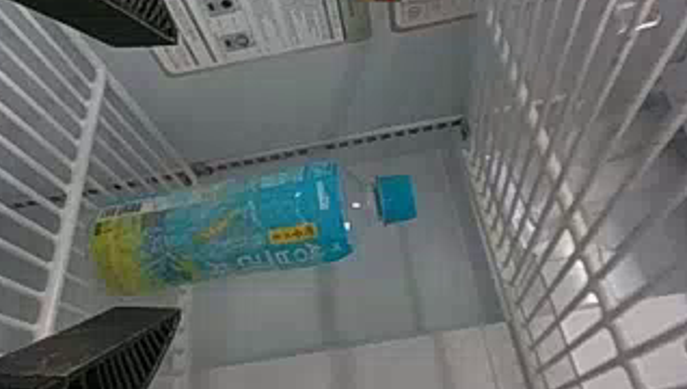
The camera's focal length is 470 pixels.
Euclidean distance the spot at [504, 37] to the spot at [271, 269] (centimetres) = 20.8
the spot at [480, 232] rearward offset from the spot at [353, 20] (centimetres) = 10.0
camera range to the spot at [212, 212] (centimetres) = 28.6
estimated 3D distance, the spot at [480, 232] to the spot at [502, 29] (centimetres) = 20.6
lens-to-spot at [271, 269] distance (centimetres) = 30.2
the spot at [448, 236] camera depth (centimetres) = 44.7
